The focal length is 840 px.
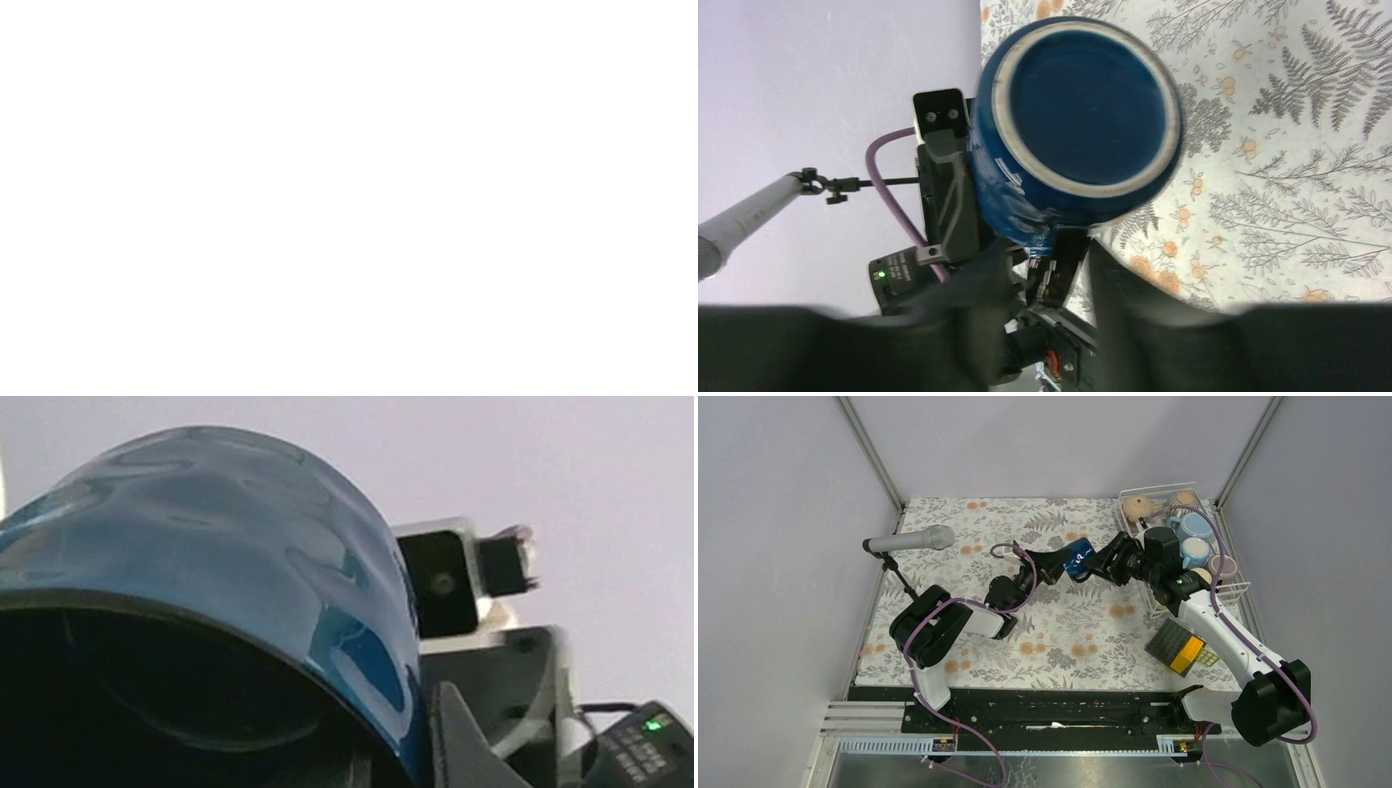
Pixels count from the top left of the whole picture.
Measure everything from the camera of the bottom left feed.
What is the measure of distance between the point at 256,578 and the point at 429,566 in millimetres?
207

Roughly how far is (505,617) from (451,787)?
22.7cm

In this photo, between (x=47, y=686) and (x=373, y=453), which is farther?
(x=373, y=453)

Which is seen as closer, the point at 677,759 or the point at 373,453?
the point at 677,759

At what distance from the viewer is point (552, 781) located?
24.8 cm

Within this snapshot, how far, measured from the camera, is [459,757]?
0.10 metres

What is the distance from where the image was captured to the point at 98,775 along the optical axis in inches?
6.41

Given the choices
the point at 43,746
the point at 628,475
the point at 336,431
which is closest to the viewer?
the point at 43,746

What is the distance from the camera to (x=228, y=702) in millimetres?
173

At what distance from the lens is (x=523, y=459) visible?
0.78 metres

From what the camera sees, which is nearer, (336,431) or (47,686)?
(47,686)

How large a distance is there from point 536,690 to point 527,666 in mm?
13

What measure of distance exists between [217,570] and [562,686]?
0.604ft

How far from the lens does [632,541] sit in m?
0.81

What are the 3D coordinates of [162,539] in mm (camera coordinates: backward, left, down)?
(-111, 24, -7)

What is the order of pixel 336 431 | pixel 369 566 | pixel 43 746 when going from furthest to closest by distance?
pixel 336 431 → pixel 43 746 → pixel 369 566

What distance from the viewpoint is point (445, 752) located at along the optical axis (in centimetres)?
10.3

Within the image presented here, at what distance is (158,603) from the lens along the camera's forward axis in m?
0.10

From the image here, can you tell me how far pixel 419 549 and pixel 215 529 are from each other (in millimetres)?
199

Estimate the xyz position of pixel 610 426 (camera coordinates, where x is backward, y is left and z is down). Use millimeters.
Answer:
(-800, -259, -162)

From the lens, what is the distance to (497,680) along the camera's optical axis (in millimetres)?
256

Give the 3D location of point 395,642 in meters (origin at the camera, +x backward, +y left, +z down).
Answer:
(-0.120, -0.007, 0.007)

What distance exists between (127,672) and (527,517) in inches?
25.73
